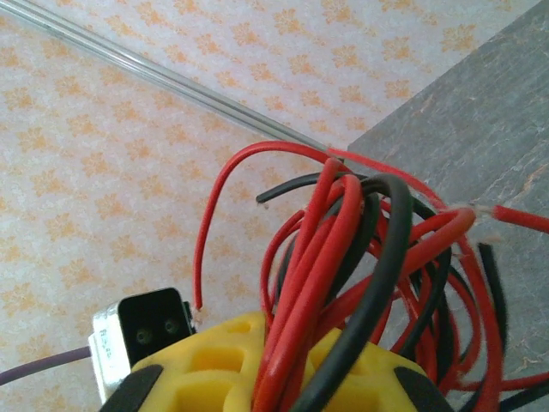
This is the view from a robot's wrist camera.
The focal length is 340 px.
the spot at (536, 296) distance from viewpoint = 31.2 centimeters
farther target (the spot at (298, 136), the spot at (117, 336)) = the spot at (298, 136)
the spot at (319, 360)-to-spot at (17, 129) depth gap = 59.6 centimeters
